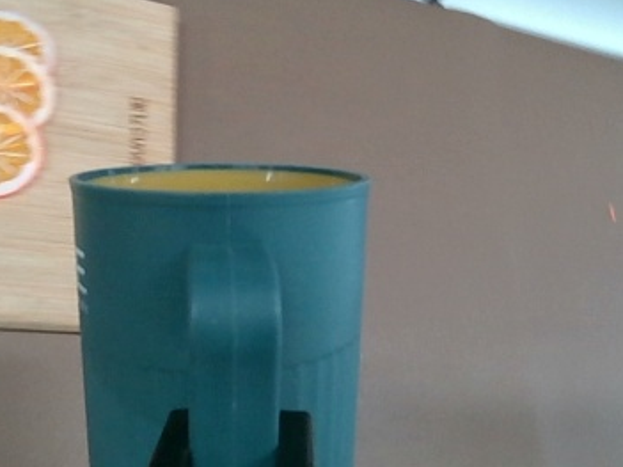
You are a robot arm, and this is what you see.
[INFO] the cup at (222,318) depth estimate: 0.130 m.
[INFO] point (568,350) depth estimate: 0.549 m.
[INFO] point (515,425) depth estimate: 0.499 m.
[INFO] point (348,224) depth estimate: 0.164 m.
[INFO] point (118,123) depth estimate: 0.433 m.
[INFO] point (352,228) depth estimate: 0.167 m.
